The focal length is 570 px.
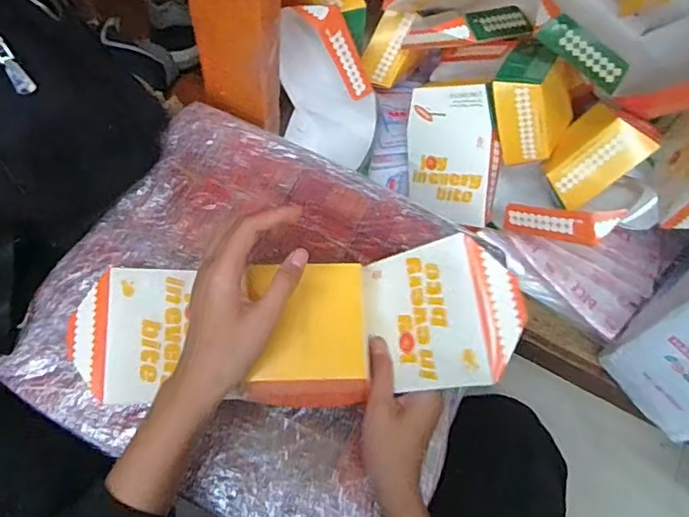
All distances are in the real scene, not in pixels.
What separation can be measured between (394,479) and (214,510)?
0.148 meters

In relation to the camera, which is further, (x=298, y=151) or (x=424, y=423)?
(x=298, y=151)

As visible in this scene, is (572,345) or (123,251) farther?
(572,345)

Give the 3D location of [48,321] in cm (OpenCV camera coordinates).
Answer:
(-26.5, 5.6, 49.4)

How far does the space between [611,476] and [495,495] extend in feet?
1.213

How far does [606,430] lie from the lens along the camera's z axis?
90.1cm

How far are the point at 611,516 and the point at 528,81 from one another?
2.246ft

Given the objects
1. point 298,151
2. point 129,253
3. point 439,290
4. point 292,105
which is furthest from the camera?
point 292,105

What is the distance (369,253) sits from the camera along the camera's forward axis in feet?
1.787

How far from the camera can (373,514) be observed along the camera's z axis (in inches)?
18.50

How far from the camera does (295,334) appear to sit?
0.435 m

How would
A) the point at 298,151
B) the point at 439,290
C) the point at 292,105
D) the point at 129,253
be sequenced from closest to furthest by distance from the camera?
the point at 439,290
the point at 129,253
the point at 298,151
the point at 292,105

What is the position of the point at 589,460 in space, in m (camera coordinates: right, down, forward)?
(0.375, 0.310, 0.923)

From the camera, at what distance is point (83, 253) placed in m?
0.517

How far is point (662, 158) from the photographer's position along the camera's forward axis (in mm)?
645

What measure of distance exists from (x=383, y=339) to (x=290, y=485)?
0.141 metres

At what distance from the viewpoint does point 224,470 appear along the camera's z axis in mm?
469

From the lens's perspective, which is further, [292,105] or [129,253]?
[292,105]

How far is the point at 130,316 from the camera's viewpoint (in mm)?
451

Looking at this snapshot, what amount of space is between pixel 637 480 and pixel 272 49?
0.802 metres

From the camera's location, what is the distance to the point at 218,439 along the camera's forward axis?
476 mm

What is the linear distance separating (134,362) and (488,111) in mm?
433

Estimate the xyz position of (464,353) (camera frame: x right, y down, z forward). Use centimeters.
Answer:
(8.4, 6.7, 41.4)
